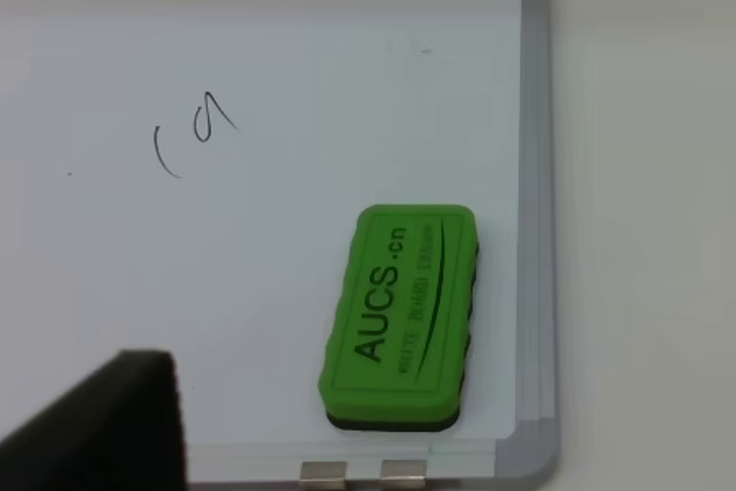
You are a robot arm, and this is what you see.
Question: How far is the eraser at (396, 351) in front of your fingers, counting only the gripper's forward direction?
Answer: approximately 25.8 centimeters

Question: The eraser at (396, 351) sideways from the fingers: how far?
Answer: left: 3.7 centimeters

